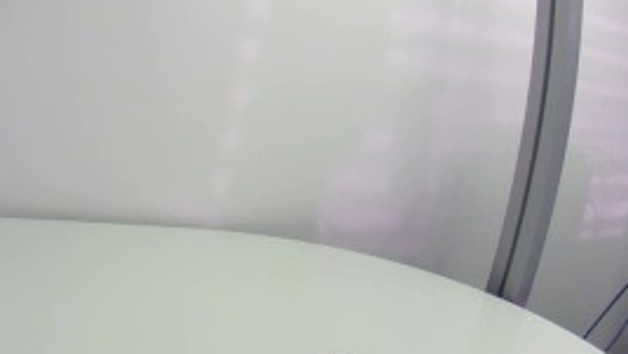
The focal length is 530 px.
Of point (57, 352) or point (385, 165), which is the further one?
point (385, 165)

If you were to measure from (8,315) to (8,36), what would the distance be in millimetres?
439

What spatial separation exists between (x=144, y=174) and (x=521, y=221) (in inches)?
21.92

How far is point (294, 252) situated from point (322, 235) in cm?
14.2

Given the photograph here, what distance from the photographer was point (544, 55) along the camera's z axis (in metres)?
0.681

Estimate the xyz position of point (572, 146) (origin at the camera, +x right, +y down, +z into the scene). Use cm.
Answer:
(55.3, -7.5, 103.2)

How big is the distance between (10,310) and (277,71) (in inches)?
20.50

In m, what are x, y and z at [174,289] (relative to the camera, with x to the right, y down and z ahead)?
(-0.150, 0.123, 0.558)

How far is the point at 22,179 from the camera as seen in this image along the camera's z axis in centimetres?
70.5

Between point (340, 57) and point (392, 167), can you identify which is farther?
point (392, 167)

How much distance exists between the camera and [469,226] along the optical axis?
980 millimetres

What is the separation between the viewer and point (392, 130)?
34.78 inches

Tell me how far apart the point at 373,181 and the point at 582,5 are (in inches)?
17.59

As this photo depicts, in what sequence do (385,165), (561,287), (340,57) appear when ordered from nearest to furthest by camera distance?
(340,57), (385,165), (561,287)

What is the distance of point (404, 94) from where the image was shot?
34.55 inches

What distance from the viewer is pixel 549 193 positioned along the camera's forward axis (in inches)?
27.26

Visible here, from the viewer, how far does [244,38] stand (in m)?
0.774

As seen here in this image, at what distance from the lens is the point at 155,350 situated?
42.6cm

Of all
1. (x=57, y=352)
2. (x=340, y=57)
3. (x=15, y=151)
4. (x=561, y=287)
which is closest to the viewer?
(x=57, y=352)

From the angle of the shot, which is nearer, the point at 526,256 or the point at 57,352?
the point at 57,352

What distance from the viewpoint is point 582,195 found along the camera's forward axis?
1.072 m

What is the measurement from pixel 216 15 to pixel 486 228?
62.3 centimetres

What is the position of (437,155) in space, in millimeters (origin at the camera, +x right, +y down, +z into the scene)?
(218, -39, 923)
